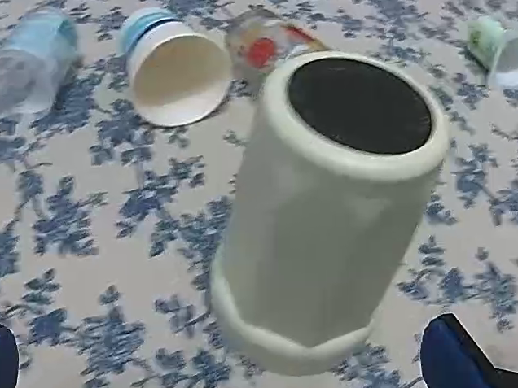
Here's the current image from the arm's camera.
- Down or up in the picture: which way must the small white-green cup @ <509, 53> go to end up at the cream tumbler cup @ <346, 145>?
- Down
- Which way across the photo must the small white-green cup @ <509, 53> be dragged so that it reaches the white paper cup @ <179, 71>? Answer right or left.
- Left
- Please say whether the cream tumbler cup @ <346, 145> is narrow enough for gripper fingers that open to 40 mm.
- No
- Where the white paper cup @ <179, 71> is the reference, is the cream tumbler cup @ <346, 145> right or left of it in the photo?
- Right
